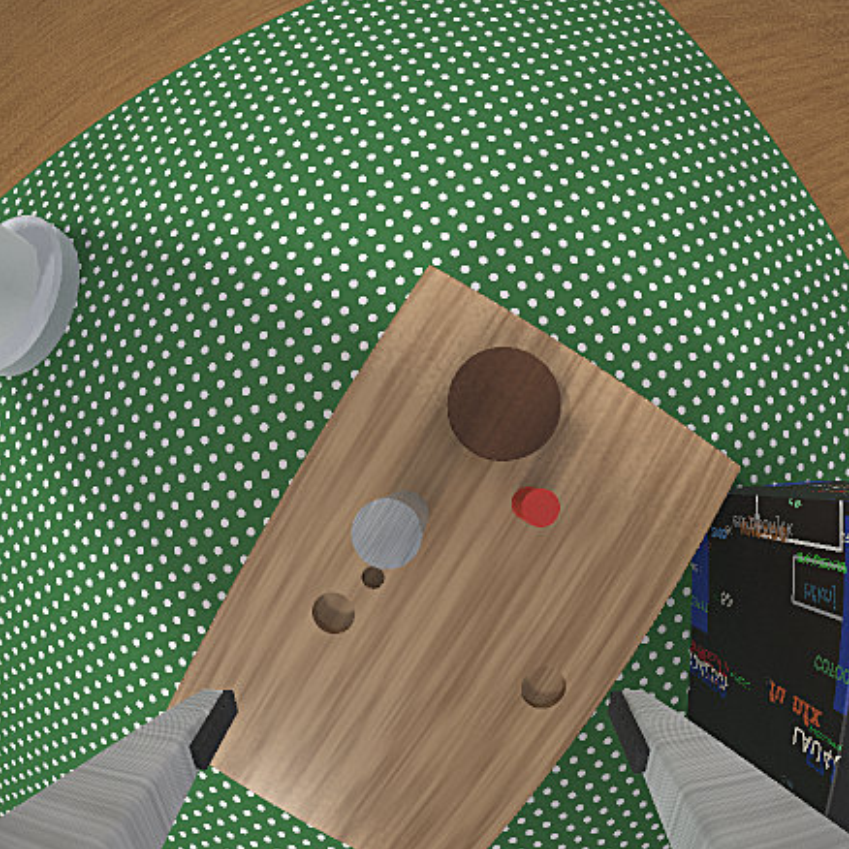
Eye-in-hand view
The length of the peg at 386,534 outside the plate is 0.07m.
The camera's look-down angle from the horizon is 85°.
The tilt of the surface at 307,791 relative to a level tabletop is 0°.
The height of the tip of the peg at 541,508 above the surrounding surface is 0.03m.
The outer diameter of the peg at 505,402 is 0.04m.
